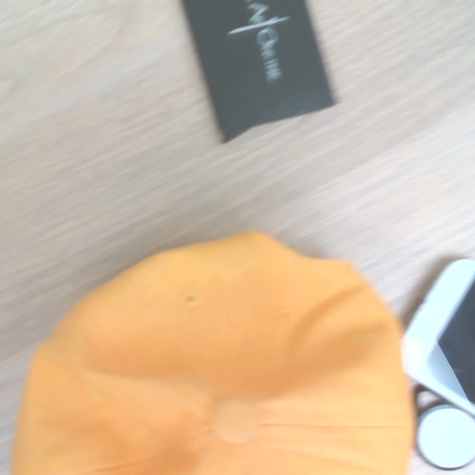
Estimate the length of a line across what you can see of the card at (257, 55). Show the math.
Actual span ≈ 5.8 cm
Endpoints: (202, 71), (315, 39)
Apparent span = √((315 - 202)² + (71 - 39)²) = 117 px
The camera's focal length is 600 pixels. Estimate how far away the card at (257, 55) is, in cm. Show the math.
Distance = focal length × actual span / apparent span = 600 × 5.8 / 117 = 29.7 cm
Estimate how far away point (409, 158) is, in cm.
30.5
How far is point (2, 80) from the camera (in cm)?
30.3
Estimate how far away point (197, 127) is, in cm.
30.4
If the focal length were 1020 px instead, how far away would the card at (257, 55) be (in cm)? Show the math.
Distance = focal length × actual span / apparent span = 1020 × 5.8 / 117 = 50.6 cm
